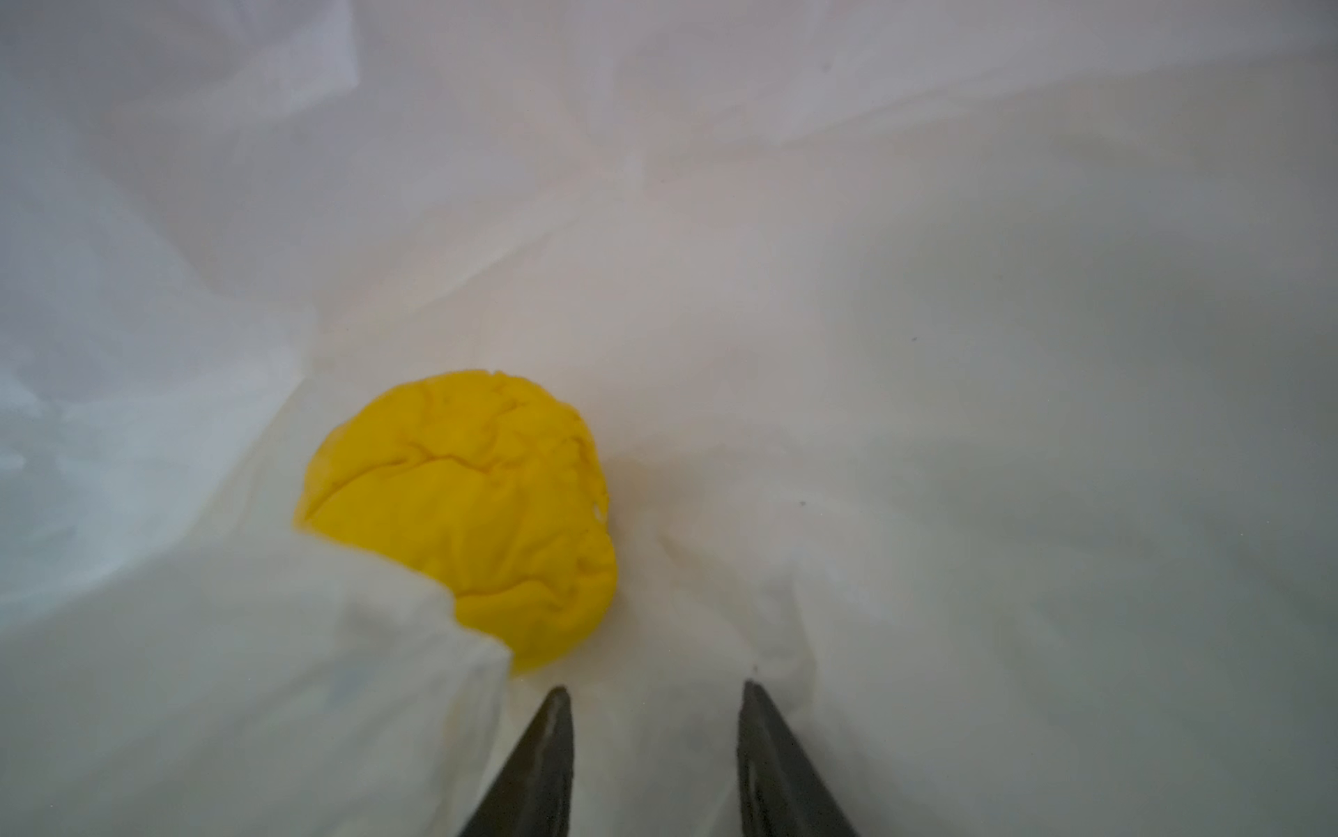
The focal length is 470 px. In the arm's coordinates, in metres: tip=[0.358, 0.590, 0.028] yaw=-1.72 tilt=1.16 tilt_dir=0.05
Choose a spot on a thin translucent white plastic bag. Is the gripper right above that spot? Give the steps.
Thin translucent white plastic bag: at (941, 289)
Spot straight below the gripper: (674, 721)
Offset right in the image: about 0.087 m
Offset up in the image: about 0.096 m
Image right, in the arm's axes = (cos(yaw), sin(yaw)) = (cos(-1.72), sin(-1.72)) = (-0.149, -0.989)
Image up, in the arm's axes = (-sin(yaw), cos(yaw)) = (0.989, -0.149)
Move = offset right * image right + offset up * image up = 0.087 * (-0.149, -0.989) + 0.096 * (0.989, -0.149) = (0.082, -0.100) m
Goal = tip + move = (0.358, 0.590) + (0.082, -0.100) = (0.440, 0.490) m
Length of the move = sqrt(0.082^2 + (-0.100)^2) = 0.129 m
Lined up (within 0.02 m)? 0.129 >= 0.02, so no
